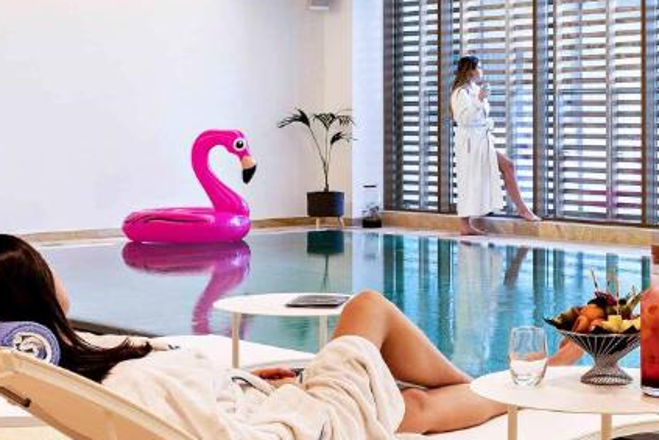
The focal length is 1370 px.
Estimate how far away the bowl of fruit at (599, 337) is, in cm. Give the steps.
Opposite edges: (600, 289), (600, 386)
Actual span ≈ 20.1 cm
Span in the image = 386 - 289 = 97 px
Depth = focal length · actual span / span in the image = 1370 · 20.1 / 97 = 283.9 cm
